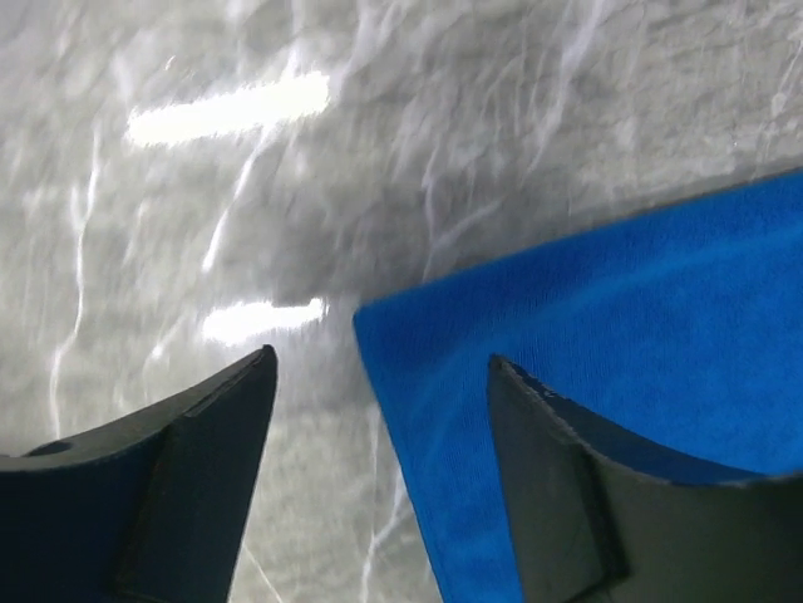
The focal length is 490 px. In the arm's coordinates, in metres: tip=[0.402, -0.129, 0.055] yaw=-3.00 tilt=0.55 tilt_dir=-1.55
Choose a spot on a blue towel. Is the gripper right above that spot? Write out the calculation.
Blue towel: at (659, 319)
Where the gripper would land: (376, 316)
Error right in the picture ≈ 0.111 m
Error up in the picture ≈ -0.002 m
Picture right, in the arm's axes = (cos(yaw), sin(yaw)) = (cos(-3.00), sin(-3.00)) = (-0.990, -0.141)
Picture up, in the arm's axes = (-sin(yaw), cos(yaw)) = (0.141, -0.990)
Move = error right * picture right + error up * picture up = 0.111 * (-0.990, -0.141) + (-0.002) * (0.141, -0.990) = (-0.110, -0.014) m
New position = tip + move = (0.402, -0.129) + (-0.110, -0.014) = (0.292, -0.143) m
Length of the move = sqrt((-0.110)^2 + (-0.014)^2) = 0.111 m
Lined up (within 0.02 m)? 0.111 >= 0.02, so no
